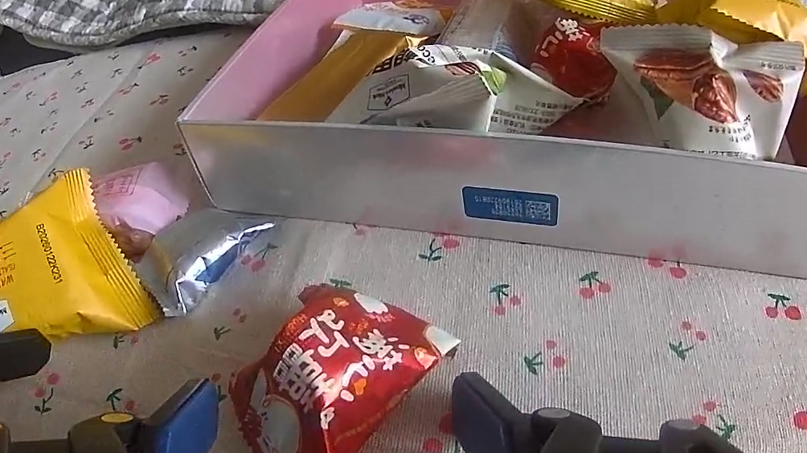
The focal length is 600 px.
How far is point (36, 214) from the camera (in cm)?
21.0
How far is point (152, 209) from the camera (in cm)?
24.4
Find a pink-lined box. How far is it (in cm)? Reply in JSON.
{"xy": [789, 217], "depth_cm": 14.7}
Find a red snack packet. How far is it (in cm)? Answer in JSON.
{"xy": [347, 355], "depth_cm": 14.5}
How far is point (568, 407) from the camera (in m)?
0.154
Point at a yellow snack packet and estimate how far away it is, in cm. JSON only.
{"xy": [48, 267], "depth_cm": 20.4}
